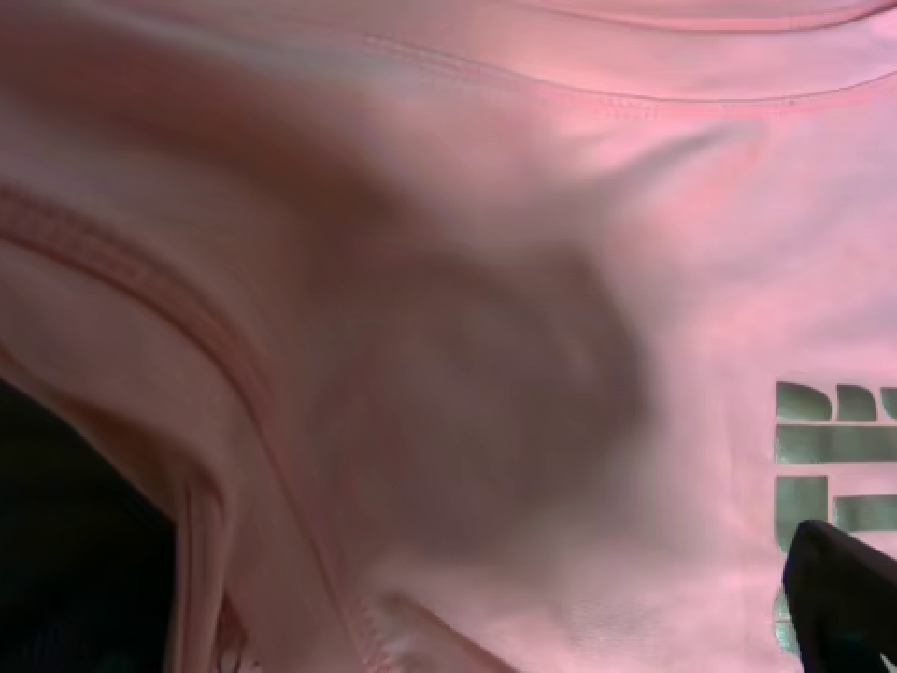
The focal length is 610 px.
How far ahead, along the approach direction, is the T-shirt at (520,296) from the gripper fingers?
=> About 42 mm.
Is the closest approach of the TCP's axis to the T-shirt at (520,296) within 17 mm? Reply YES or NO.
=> NO.
